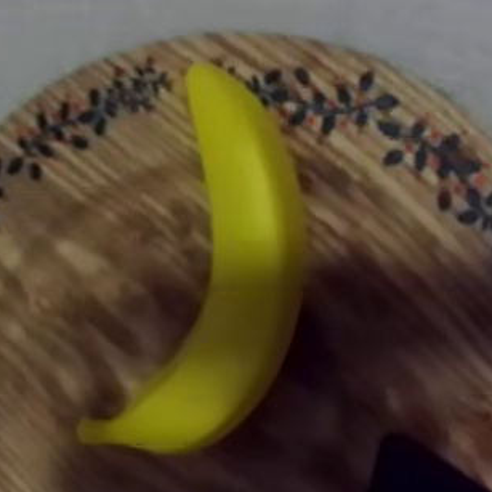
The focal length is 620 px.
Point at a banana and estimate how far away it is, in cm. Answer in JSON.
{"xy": [241, 257], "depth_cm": 21.8}
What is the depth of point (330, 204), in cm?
22.8
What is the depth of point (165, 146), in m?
0.249
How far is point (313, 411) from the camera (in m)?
0.241
